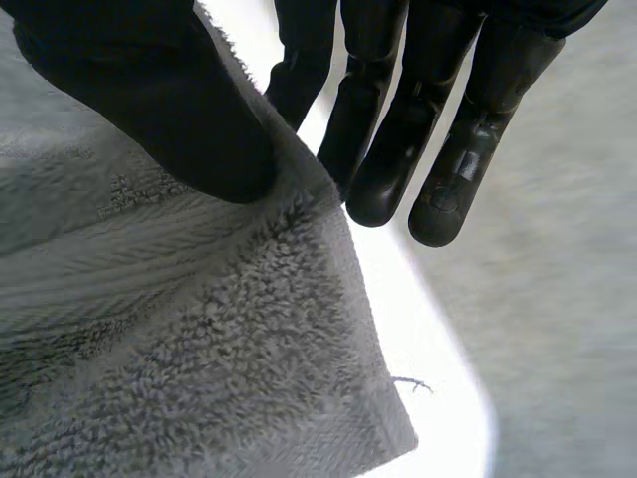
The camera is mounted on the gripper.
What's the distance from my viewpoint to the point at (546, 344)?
About 56.9 centimetres from the camera.
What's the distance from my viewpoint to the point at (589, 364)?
About 54.5 centimetres from the camera.
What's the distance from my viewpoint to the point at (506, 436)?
About 62.5 centimetres from the camera.
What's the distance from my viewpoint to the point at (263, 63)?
About 54.0 centimetres from the camera.
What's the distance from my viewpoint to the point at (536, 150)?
About 51.8 centimetres from the camera.
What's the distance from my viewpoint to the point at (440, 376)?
About 51.0 centimetres from the camera.
